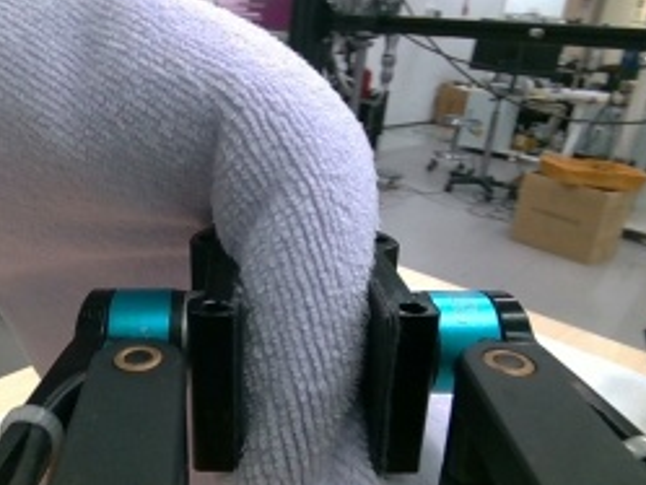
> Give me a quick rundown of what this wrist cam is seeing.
A black gripper with teal accents has a pale lavender, ribbed fabric pinched between its jaws, and the fabric fills much of the left side. Behind it is a lab-like room with a grey floor, a cardboard box on the right and some equipment and furniture further back.
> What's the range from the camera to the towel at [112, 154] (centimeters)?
It's roughly 8 centimeters from the lens.
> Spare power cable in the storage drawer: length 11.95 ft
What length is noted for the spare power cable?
11.95 ft
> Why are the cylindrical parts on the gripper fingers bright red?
They aren't red, they're teal.
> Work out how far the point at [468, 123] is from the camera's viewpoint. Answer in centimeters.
That's 473 centimeters.
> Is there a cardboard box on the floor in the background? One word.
Yes
